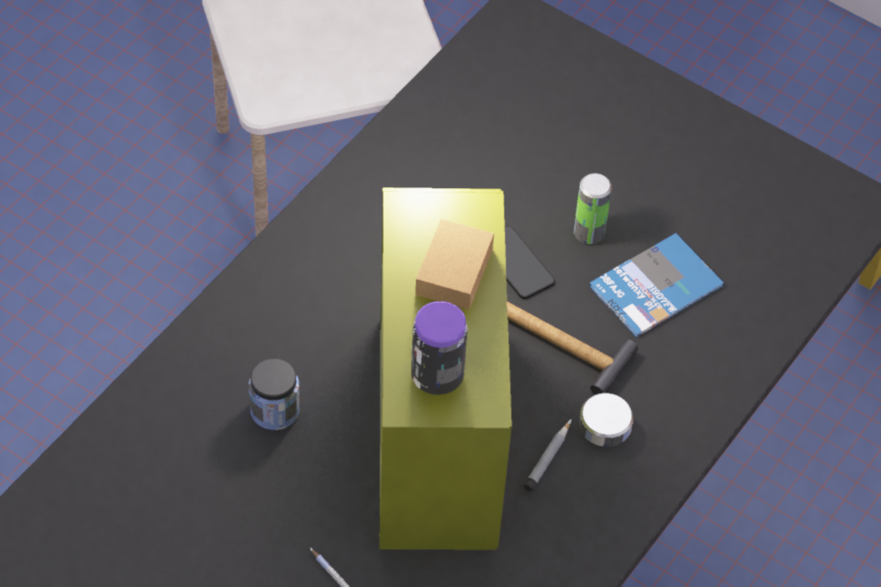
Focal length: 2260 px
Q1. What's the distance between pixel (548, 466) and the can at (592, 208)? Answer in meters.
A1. 0.46

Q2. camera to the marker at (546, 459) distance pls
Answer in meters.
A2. 3.58

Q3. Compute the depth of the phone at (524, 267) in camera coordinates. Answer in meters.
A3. 3.82

